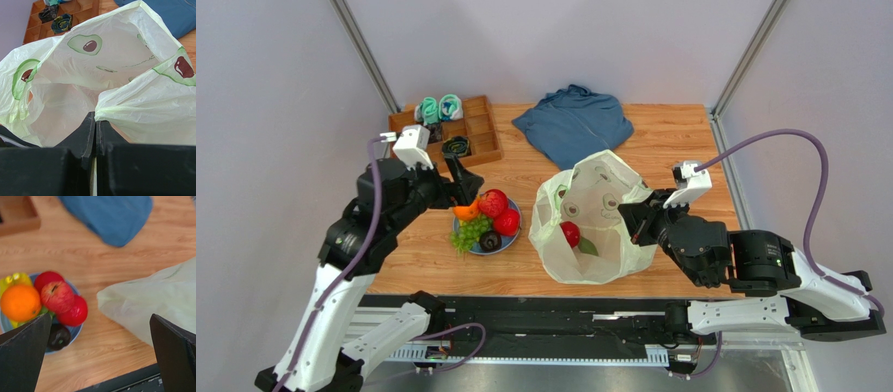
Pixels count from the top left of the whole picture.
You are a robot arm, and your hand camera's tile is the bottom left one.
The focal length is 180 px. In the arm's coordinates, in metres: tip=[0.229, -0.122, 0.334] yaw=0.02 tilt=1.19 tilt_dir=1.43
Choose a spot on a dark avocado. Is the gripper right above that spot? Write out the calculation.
Dark avocado: at (58, 336)
Going straight down, the gripper lands at: (55, 335)
Offset right in the image ~ 0.008 m
Offset up in the image ~ -0.002 m
Image right, in the arm's axes = (cos(yaw), sin(yaw)) = (cos(0.02), sin(0.02)) = (1.000, 0.020)
Image up, in the arm's axes = (-sin(yaw), cos(yaw)) = (-0.020, 1.000)
Move = offset right * image right + offset up * image up = 0.008 * (1.000, 0.020) + (-0.002) * (-0.020, 1.000) = (0.008, -0.002) m
Target = tip + move = (0.229, -0.122) + (0.008, -0.002) = (0.237, -0.124) m
Length of the move = sqrt(0.008**2 + (-0.002)**2) = 0.008 m
Lined up (within 0.02 m)? 0.008 < 0.02, so yes
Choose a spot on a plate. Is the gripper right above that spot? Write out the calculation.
Plate: at (4, 323)
Going straight down, the gripper lands at: (55, 335)
Offset right in the image ~ -0.108 m
Offset up in the image ~ 0.024 m
Image right, in the arm's axes = (cos(yaw), sin(yaw)) = (cos(0.02), sin(0.02)) = (1.000, 0.020)
Image up, in the arm's axes = (-sin(yaw), cos(yaw)) = (-0.020, 1.000)
Move = offset right * image right + offset up * image up = -0.108 * (1.000, 0.020) + 0.024 * (-0.020, 1.000) = (-0.108, 0.022) m
Target = tip + move = (0.229, -0.122) + (-0.108, 0.022) = (0.121, -0.100) m
Length of the move = sqrt((-0.108)**2 + 0.022**2) = 0.110 m
Lined up (within 0.02 m)? 0.110 >= 0.02, so no
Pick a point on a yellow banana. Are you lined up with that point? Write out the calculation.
Yellow banana: at (13, 280)
Going straight down, the gripper lands at: (55, 335)
Offset right in the image ~ -0.094 m
Offset up in the image ~ 0.095 m
Image right, in the arm's axes = (cos(yaw), sin(yaw)) = (cos(0.02), sin(0.02)) = (1.000, 0.020)
Image up, in the arm's axes = (-sin(yaw), cos(yaw)) = (-0.020, 1.000)
Move = offset right * image right + offset up * image up = -0.094 * (1.000, 0.020) + 0.095 * (-0.020, 1.000) = (-0.096, 0.093) m
Target = tip + move = (0.229, -0.122) + (-0.096, 0.093) = (0.133, -0.029) m
Length of the move = sqrt((-0.096)**2 + 0.093**2) = 0.134 m
Lined up (within 0.02 m)? 0.134 >= 0.02, so no
